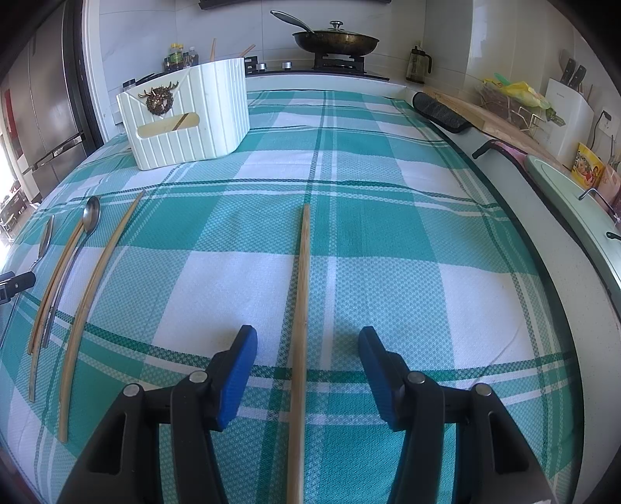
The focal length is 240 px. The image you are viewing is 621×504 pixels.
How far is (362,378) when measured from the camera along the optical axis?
108 millimetres

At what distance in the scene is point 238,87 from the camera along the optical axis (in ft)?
0.767

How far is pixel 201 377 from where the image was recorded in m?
0.073

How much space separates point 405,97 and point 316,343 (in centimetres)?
68.9

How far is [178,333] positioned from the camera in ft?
0.398

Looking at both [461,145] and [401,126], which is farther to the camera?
[401,126]

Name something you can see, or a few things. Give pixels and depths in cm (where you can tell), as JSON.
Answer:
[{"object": "cream utensil holder", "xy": [186, 116], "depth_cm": 20.9}, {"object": "pan", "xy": [336, 39]}, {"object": "single wooden chopstick", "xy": [301, 302], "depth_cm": 13.5}]

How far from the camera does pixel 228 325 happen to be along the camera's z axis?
12.6 centimetres

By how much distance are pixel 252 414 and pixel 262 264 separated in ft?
0.303

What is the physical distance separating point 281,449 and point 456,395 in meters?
0.078

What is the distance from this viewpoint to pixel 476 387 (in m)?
0.062

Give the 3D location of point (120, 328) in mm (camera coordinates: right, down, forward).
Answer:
(-123, 40, 119)

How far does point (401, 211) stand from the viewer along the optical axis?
18.9cm

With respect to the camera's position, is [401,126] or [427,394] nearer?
[427,394]

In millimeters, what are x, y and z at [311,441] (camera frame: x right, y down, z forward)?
(2, 80, 89)

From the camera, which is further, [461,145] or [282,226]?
[461,145]

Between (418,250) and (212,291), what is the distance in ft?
0.475

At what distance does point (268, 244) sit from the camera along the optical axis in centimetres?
16.5
